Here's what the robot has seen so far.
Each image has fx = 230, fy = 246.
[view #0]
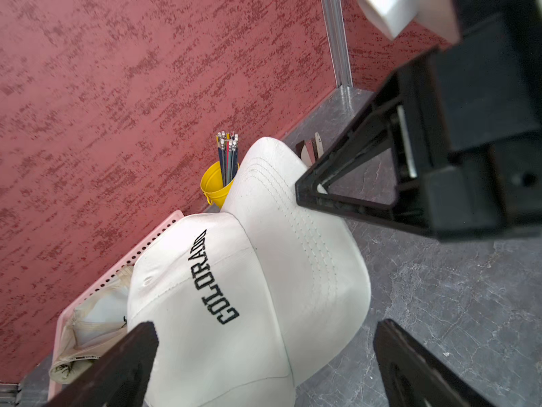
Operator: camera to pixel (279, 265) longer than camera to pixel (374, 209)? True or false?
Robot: true
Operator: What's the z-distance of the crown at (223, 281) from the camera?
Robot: ~16.9 cm
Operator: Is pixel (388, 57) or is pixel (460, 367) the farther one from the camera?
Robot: pixel (388, 57)
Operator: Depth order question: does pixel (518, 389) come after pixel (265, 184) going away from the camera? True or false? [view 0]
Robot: true
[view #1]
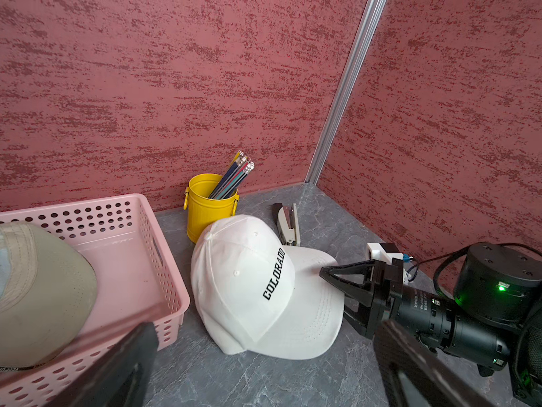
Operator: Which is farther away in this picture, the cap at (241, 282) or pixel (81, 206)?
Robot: pixel (81, 206)
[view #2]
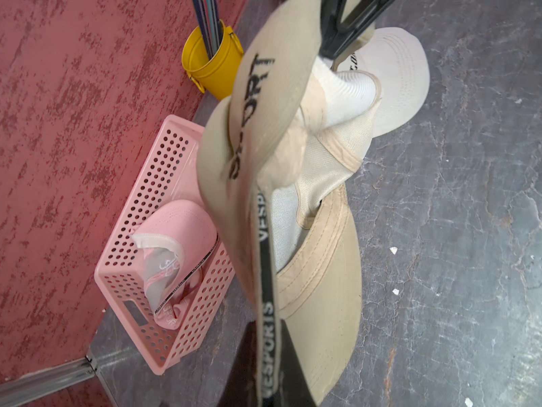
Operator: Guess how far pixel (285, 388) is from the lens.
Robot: ~6.1 cm
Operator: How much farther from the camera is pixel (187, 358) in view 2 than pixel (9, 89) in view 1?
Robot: 10.6 cm
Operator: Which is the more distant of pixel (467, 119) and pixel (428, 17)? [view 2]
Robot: pixel (428, 17)
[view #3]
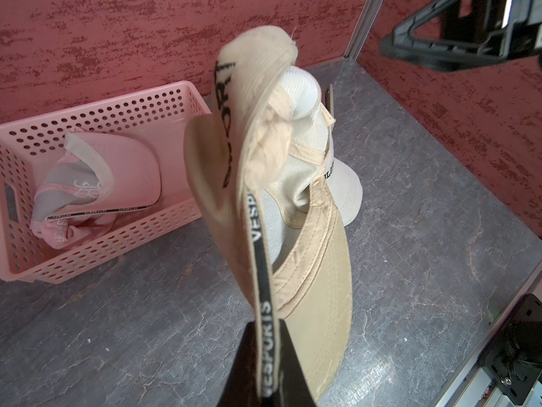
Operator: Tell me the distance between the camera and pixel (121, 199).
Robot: ~38.1 cm
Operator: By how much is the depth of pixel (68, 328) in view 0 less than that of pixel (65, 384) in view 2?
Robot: 6.9 cm
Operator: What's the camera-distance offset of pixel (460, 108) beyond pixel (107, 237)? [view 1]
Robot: ~10.8 cm
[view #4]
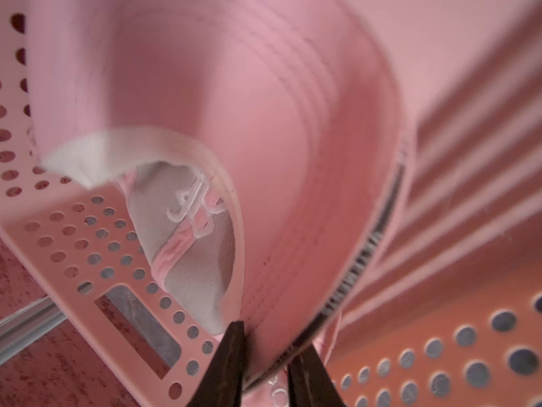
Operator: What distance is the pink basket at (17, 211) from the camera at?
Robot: ~15.8 cm
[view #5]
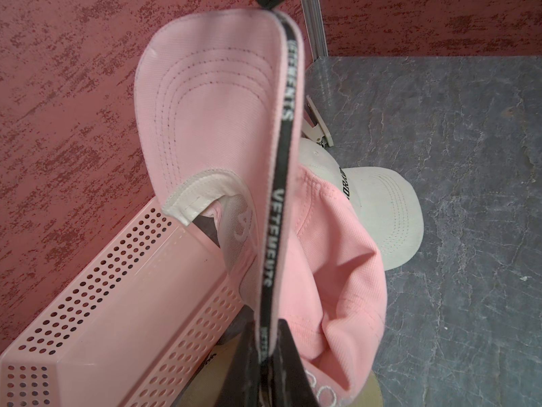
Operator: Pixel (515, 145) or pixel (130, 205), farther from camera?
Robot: pixel (130, 205)
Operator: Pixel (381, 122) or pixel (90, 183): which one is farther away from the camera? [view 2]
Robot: pixel (90, 183)
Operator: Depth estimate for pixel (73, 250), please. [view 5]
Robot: ~42.2 cm
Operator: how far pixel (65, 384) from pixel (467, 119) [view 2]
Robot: ~89.7 cm
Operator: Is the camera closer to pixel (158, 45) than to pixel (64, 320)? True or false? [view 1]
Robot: false
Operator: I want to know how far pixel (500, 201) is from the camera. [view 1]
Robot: ~51.0 cm
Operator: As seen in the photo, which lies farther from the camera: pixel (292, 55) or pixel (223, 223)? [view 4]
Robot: pixel (223, 223)
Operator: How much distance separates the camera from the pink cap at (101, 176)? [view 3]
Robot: ~40.6 cm
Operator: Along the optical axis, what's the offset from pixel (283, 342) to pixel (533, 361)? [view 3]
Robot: ~30.8 cm
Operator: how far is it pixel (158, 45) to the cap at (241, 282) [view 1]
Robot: ~38.4 cm
